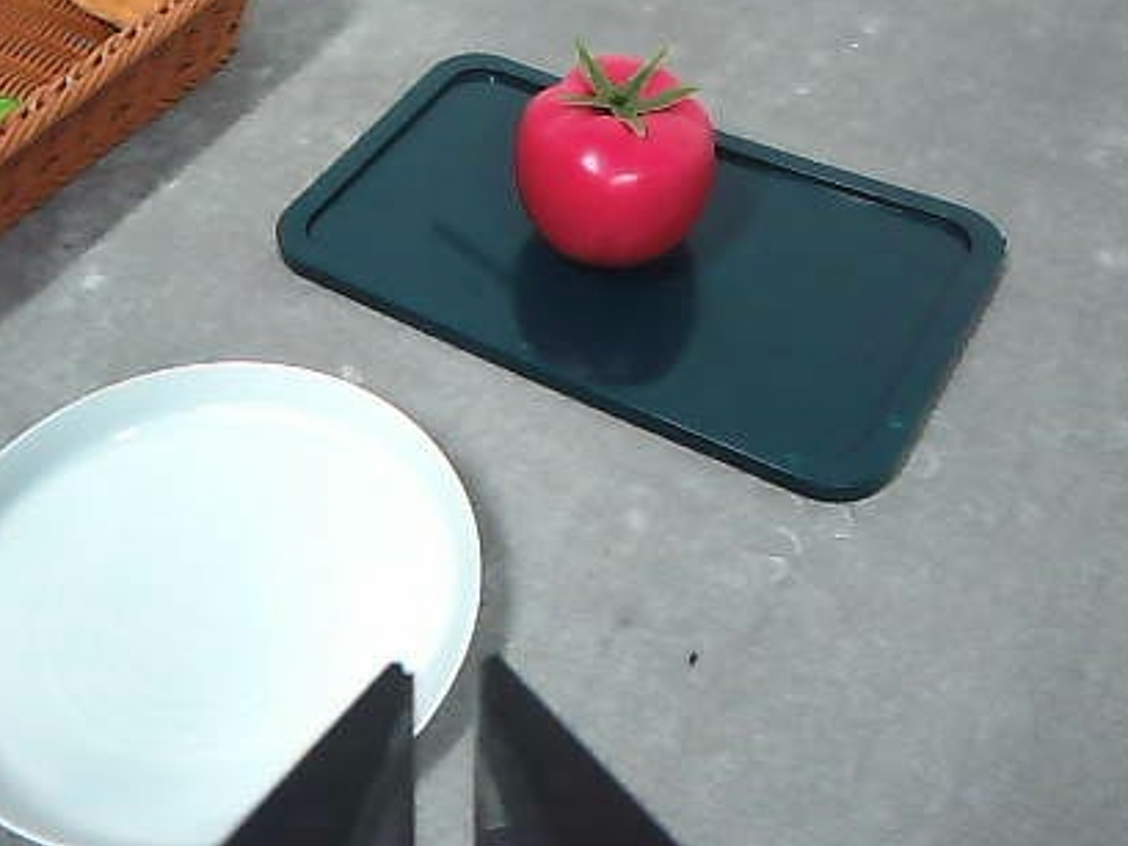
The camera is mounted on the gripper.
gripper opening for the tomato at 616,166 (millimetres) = 75
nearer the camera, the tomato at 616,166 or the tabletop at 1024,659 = tabletop
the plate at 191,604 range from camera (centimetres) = 41.1
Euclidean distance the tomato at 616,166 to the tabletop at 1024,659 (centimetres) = 21.4
